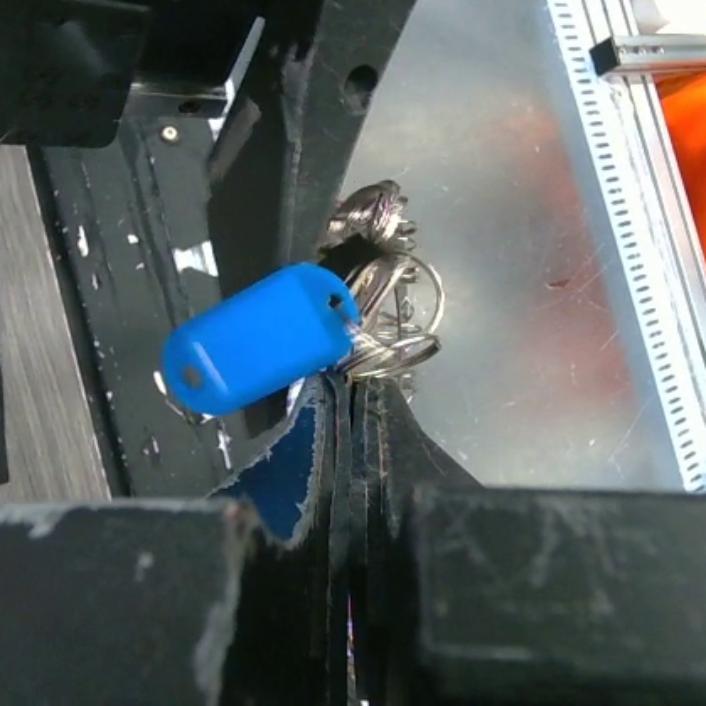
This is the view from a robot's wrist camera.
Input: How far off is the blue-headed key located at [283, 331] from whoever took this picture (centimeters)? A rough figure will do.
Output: It's about 14 cm away.
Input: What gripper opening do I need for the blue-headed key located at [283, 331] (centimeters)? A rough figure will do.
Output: About 2 cm.
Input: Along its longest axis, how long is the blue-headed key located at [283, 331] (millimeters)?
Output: Roughly 46 mm at its longest.
